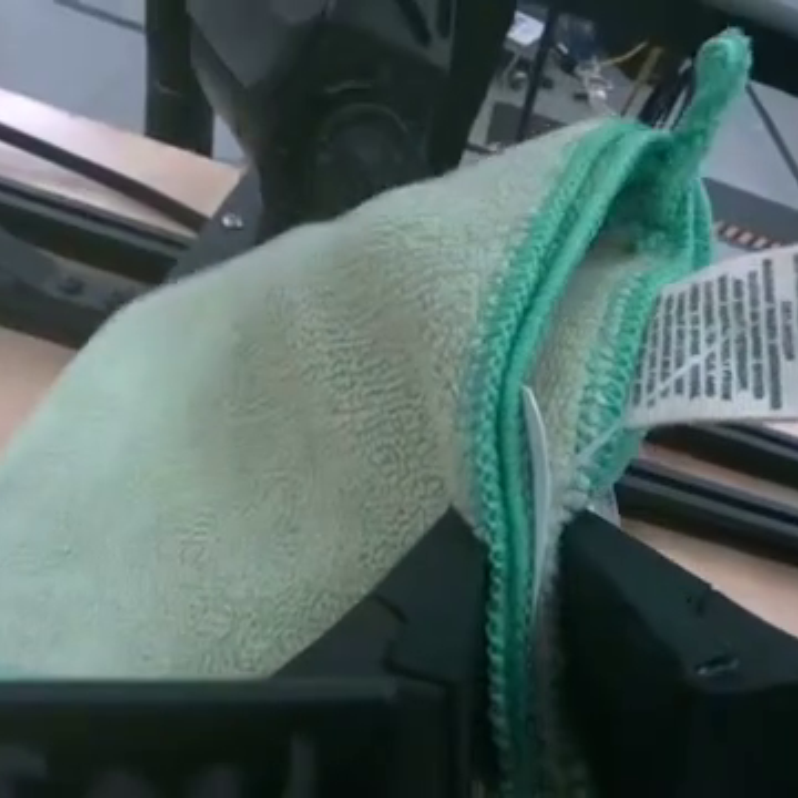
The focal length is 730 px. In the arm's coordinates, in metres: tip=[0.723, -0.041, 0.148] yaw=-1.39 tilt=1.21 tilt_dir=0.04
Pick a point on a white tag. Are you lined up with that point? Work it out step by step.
White tag: at (743, 331)
Going straight down, the gripper lands at: (518, 526)
Gap right in the picture ~ 0.020 m
Gap up in the picture ~ 0.015 m
Picture right, in the arm's axes = (cos(yaw), sin(yaw)) = (cos(-1.39), sin(-1.39)) = (0.180, -0.984)
Picture up, in the arm's axes = (-sin(yaw), cos(yaw)) = (0.984, 0.180)
Move = gap right * picture right + gap up * picture up = 0.020 * (0.180, -0.984) + 0.015 * (0.984, 0.180) = (0.018, -0.017) m
Goal = tip + move = (0.723, -0.041) + (0.018, -0.017) = (0.741, -0.058) m
Length of the move = sqrt(0.018**2 + (-0.017)**2) = 0.025 m
Lined up (within 0.02 m)? 0.025 >= 0.02, so no
